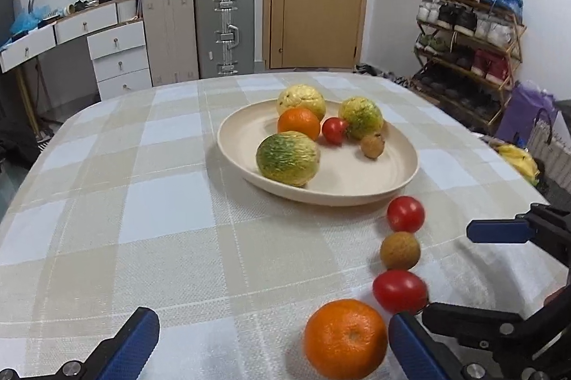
Question: Using pixel coordinates with the origin at the top-left corner, does the tomato seen at x=397, y=292 have a larger x value than the wrinkled green-yellow fruit seen at x=288, y=159?
Answer: yes

Question: To approach the tomato seen at x=397, y=292 from the side facing the wrinkled green-yellow fruit seen at x=288, y=159, do I come in from the right or left, in the camera view?
Answer: left

